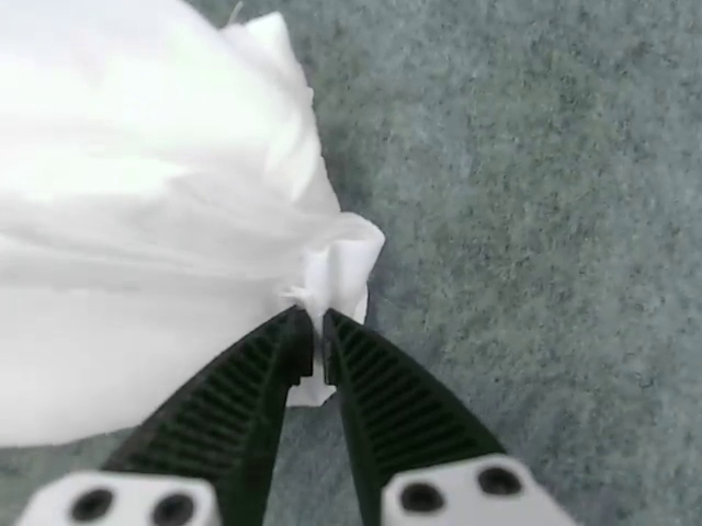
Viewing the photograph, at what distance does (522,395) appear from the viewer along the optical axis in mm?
144

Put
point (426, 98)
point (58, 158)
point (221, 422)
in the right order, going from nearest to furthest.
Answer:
point (221, 422), point (58, 158), point (426, 98)

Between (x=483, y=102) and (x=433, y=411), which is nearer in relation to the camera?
(x=433, y=411)

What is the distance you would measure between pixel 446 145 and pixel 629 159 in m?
0.059

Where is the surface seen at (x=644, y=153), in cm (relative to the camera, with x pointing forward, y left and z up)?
(15.1, -9.1, 3.1)

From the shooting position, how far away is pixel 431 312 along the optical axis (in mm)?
137

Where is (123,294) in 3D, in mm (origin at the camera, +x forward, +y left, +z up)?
(119, 53, -9)

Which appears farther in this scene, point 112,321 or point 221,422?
point 112,321

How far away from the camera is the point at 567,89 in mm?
145

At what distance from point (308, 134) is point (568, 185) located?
0.078 meters

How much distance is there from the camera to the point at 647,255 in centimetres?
15.2

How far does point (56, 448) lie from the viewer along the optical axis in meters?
0.117

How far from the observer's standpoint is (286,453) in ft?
0.435

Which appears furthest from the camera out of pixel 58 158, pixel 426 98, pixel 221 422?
pixel 426 98

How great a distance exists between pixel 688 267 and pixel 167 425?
0.156m

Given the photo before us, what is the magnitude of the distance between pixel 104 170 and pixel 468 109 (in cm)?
9.5

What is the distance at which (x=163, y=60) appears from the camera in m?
0.117

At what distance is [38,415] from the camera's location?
0.115 meters

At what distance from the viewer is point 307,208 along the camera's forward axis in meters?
0.125

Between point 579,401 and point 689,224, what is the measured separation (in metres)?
0.066

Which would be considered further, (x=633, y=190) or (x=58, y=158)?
(x=633, y=190)

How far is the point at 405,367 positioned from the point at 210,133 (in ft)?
0.229

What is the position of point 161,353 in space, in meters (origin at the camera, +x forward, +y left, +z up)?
(0.121, 0.044, -0.023)
